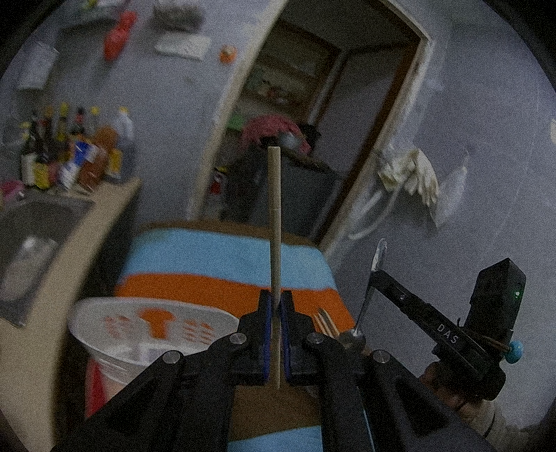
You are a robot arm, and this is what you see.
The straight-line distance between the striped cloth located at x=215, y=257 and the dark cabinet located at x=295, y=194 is 37.1 inches.
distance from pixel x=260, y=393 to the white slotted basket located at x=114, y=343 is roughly 8.7 inches
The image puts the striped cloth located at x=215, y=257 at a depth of 18.2 inches.
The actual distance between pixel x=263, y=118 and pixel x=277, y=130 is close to 7.4 inches.
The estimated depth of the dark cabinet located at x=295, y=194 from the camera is 51.5 inches.
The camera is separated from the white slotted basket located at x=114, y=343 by 7.9 inches.
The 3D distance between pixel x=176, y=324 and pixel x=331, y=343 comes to 8.7 inches.
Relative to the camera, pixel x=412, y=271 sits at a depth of 30.3 inches.
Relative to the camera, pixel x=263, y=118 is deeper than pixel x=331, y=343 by 61.0 inches.
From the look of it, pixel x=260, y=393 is 10.5 inches from the camera.
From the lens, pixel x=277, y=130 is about 62.5 inches away.
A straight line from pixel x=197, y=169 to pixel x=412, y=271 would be 37.4 inches long.
